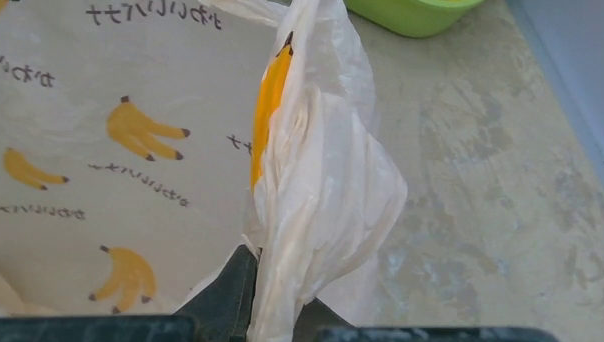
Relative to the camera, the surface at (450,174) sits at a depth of eighteen inches.
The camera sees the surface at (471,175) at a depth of eighteen inches.
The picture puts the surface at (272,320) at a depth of three inches.
